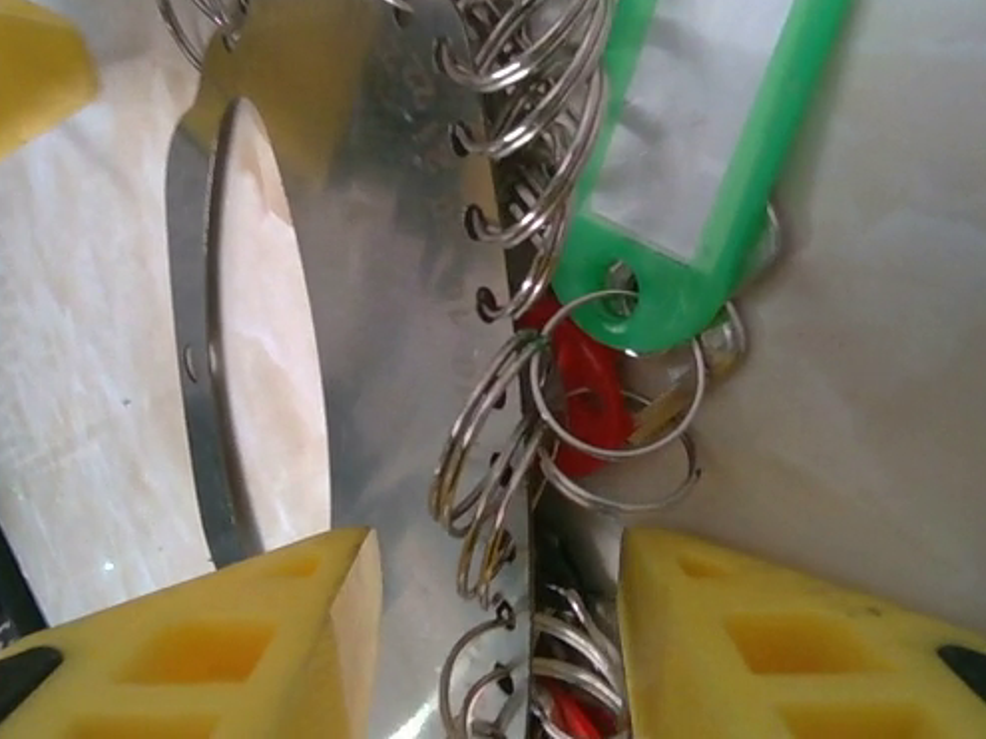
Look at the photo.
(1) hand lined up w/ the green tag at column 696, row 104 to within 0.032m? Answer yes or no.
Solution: No.
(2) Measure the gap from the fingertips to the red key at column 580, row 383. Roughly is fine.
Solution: 1in in a straight line.
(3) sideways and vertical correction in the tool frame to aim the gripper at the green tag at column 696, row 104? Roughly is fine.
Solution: It's 1in right and 2in up.
